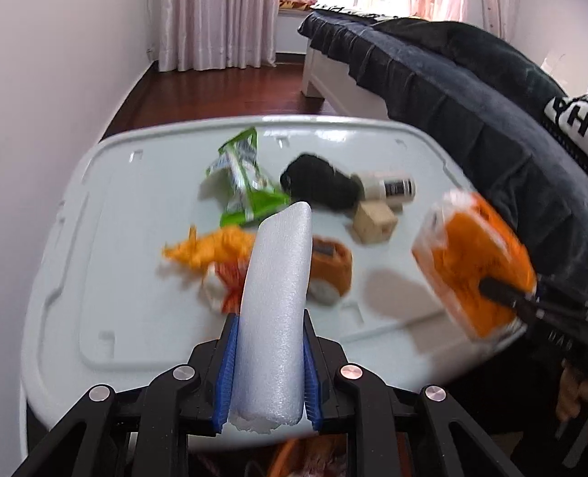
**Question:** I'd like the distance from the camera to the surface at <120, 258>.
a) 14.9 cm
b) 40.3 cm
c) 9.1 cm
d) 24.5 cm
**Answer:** d

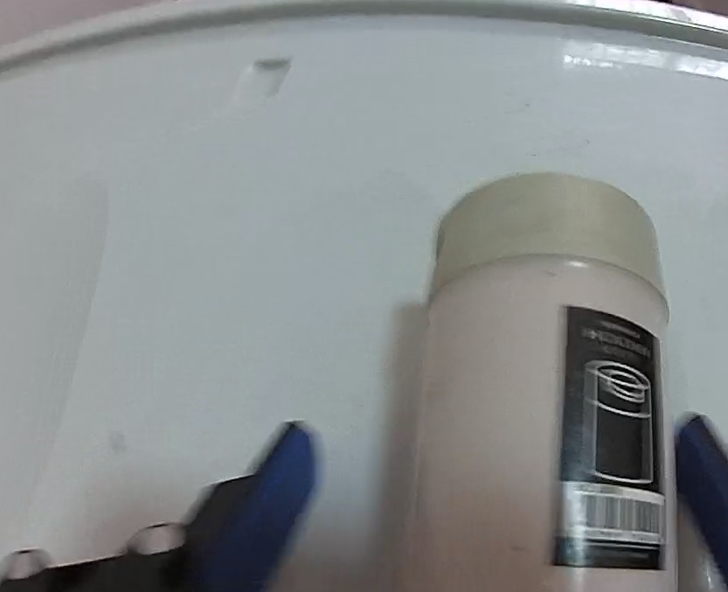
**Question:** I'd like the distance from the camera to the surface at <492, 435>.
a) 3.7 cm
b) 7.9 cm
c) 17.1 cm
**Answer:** b

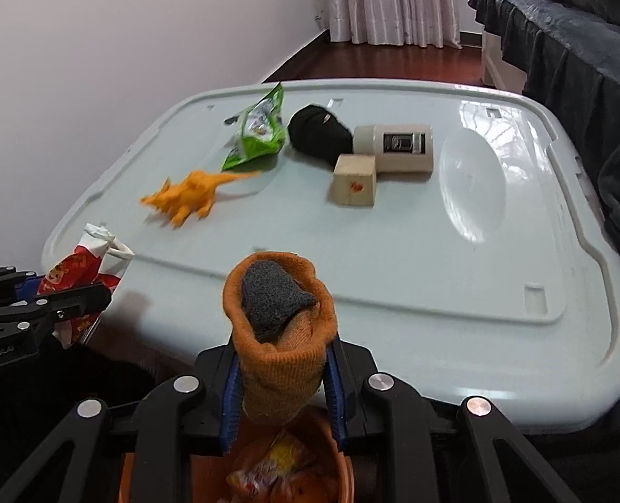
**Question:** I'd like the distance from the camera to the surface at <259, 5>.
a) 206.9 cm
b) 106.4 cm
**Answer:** b

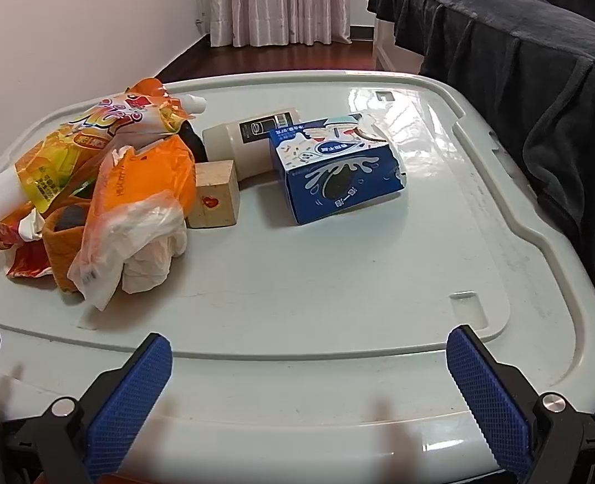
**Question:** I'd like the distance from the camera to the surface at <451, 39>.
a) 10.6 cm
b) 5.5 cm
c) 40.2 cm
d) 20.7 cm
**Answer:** c

